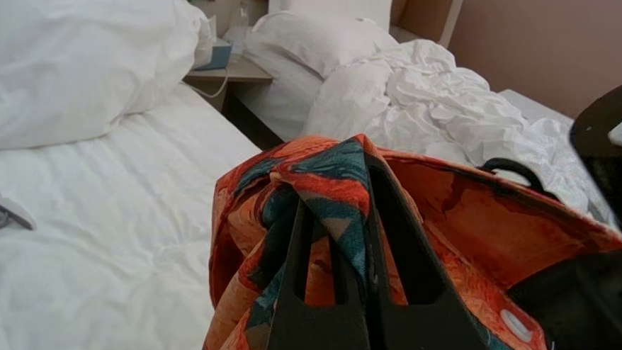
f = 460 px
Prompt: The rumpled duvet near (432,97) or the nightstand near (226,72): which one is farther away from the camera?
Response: the nightstand

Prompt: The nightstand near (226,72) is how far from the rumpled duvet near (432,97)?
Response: 2.6 feet

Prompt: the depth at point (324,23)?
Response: 5.4 feet

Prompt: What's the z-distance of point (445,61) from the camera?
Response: 5.3 feet

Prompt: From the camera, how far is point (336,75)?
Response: 4.8 feet

